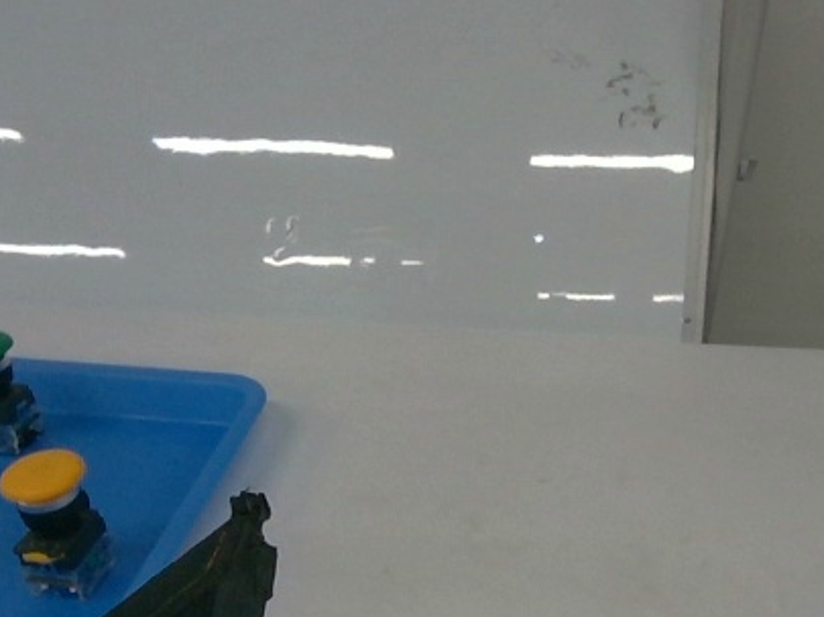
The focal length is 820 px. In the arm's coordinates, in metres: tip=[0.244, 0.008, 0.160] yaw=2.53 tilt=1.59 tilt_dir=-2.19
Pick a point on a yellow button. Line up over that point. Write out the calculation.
Yellow button: at (49, 473)
Spot straight below the gripper: below the picture
Offset right in the picture ≈ -0.241 m
Offset up in the picture ≈ 0.248 m
Picture right, in the arm's axes = (cos(yaw), sin(yaw)) = (cos(2.53), sin(2.53)) = (-0.819, 0.574)
Picture up, in the arm's axes = (-sin(yaw), cos(yaw)) = (-0.574, -0.819)
Move = offset right × picture right + offset up × picture up = -0.241 × (-0.819, 0.574) + 0.248 × (-0.574, -0.819) = (0.055, -0.341) m
Target = tip + move = (0.244, 0.008) + (0.055, -0.341) = (0.299, -0.333) m
Distance to move = √(0.055² + (-0.341)²) = 0.345 m
Lined up to begin with (within 0.02 m)? 0.345 ≥ 0.02, so no
